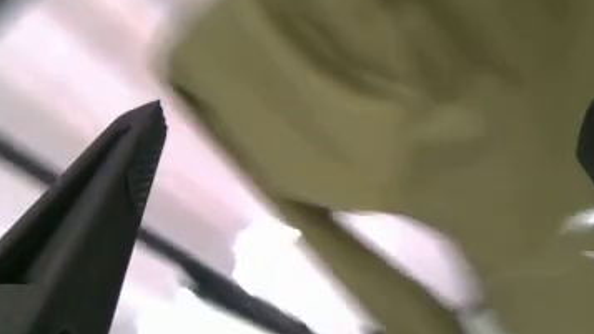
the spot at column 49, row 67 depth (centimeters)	107.3
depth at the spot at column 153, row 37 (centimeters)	112.6
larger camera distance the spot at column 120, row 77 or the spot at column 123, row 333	spot at column 123, row 333
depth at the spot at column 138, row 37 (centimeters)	111.6
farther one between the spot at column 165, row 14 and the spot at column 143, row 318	spot at column 143, row 318
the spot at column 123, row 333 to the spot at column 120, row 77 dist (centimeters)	77.5
